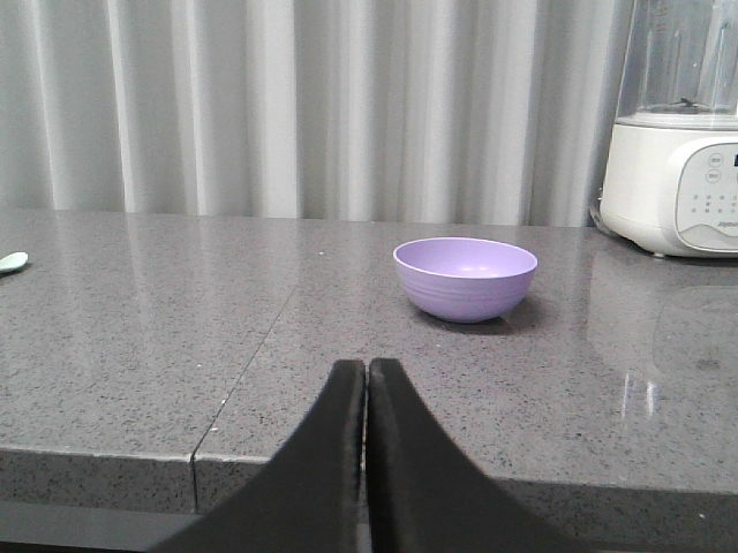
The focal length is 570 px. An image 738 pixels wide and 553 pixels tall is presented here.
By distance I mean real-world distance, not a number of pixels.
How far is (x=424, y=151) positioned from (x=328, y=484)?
0.884 meters

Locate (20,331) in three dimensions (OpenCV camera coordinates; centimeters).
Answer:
(-30.7, 6.4, 51.0)

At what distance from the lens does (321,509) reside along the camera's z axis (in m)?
0.066

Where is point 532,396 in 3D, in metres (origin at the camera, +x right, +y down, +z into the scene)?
(0.117, 0.099, 0.411)

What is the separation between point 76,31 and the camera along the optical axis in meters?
0.927

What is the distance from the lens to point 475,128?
3.037 feet

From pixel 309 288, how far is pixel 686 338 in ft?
1.204

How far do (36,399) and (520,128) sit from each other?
746mm

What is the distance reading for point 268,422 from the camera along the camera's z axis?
0.376 meters

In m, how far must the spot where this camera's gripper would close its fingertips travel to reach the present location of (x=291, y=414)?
0.280

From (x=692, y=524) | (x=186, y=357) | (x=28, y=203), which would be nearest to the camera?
(x=692, y=524)

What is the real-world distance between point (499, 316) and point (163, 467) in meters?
0.335

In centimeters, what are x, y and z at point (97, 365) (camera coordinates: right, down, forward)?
(-21.0, 8.3, 44.8)

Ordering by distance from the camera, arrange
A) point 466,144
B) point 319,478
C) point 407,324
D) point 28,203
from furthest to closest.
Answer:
point 28,203 > point 466,144 > point 407,324 > point 319,478

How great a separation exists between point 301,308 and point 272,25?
513mm

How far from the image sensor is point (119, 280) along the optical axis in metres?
0.644

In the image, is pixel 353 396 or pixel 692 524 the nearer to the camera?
pixel 353 396

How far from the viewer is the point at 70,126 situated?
38.05 inches

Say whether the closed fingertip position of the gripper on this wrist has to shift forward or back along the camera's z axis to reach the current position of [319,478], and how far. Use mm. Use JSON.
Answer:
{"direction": "back", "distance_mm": 46}

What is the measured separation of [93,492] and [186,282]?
31.2cm

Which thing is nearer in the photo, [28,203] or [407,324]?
[407,324]

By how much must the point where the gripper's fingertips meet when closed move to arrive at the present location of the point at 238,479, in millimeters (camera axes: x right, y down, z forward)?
(-77, 101, 220)

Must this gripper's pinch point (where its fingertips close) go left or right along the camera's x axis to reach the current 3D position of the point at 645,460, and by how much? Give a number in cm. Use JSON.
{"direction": "right", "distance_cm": 16.4}

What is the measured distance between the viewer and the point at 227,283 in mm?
637

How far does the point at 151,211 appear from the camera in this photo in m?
1.000

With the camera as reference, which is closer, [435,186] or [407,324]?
[407,324]

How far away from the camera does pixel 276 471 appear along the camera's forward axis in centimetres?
7.6
